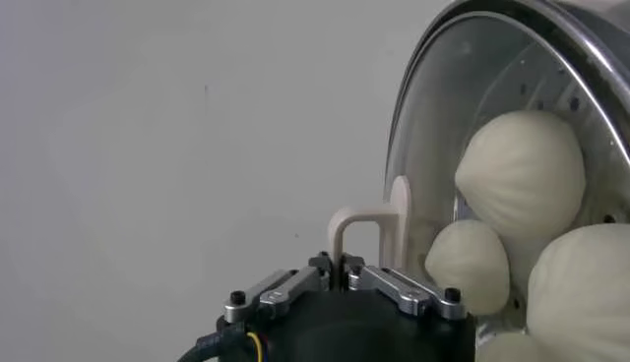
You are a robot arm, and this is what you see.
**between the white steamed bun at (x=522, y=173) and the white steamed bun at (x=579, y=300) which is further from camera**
the white steamed bun at (x=522, y=173)

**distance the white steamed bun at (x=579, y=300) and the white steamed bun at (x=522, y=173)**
0.071 meters

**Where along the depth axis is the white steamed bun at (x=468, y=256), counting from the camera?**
0.245 meters

